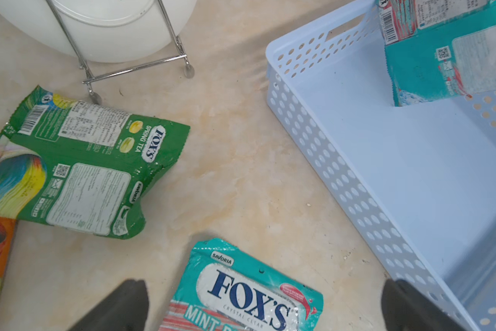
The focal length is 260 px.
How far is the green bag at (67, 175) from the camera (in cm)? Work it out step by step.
Physical size ≈ 12.1 cm
Endpoints: (54, 225), (86, 103)
Size in pixels = sqrt((86 - 54)^2 + (225 - 103)^2) = 126 px
Distance = focal length * physical size / size in pixels = 260 * 12.1 / 126 = 25.0 cm
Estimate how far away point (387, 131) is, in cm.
32.6
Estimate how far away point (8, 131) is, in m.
0.259
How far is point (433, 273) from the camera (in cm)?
19.0
